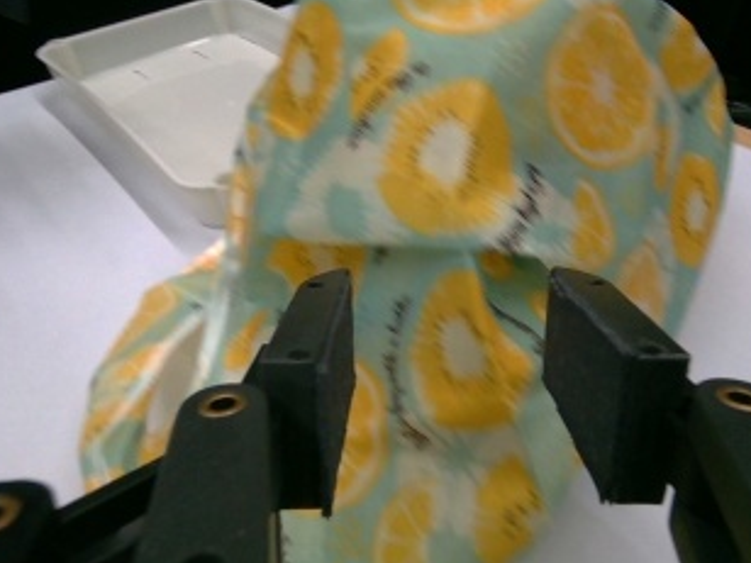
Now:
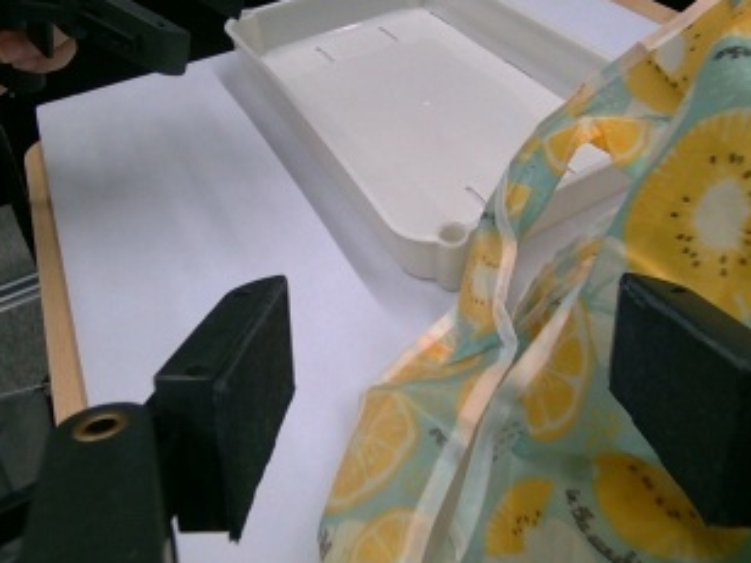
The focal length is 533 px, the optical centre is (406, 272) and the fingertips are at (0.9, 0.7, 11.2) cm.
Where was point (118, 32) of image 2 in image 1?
out of view
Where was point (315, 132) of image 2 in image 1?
[122, 128]
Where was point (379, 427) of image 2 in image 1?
[148, 305]
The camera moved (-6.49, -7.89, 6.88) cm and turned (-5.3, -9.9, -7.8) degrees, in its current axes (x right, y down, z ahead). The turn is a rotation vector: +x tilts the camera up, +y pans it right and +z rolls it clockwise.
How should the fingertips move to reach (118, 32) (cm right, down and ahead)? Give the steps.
In image 1: out of view, so can't triangulate
Depth ≈ 22.8 cm
Right of the camera ≈ -12.5 cm
Down from the camera ≈ -10.4 cm
From the fingertips = (right, down, depth) - fingertips = (-12.5, -10.4, 22.8) - (0.9, 0.7, 11.2) = (-13.4, -11.1, 11.6) cm
If I closed now, would that point be between the fingertips? no
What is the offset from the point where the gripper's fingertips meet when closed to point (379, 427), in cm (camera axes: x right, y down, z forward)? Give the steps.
In image 1: (148, 305)
Lens distortion: small
With the camera's turn undone = (148, 305) rotated by (5.3, 9.9, 7.8) degrees = (255, 228)
Parallax in y = 228 - 427 = -199 px
Pixels from centre = 228 - 272 = -44 px
Depth = (focal length * move down - pixels from centre * move ahead) / parallax = (533 * (-7.89) - (-44) * 6.88) / (-199) = (-4205.37 - (-302.72)) / (-199) = -3902.65 / (-199) = 19.6 cm
Right of the camera = (x - centre x) * depth / focal length = (379 - 406) * 19.6 / 533 = -1.0 cm
Down from the camera = (y - centre y) * depth / focal length = (427 - 272) * 19.6 / 533 = 5.7 cm
From the fingertips = (right, down, depth) - fingertips = (-1.0, 5.7, 19.6) - (0.9, 0.7, 11.2) = (-1.9, 5.0, 8.4) cm
If I closed now, would that point be between the fingertips? no
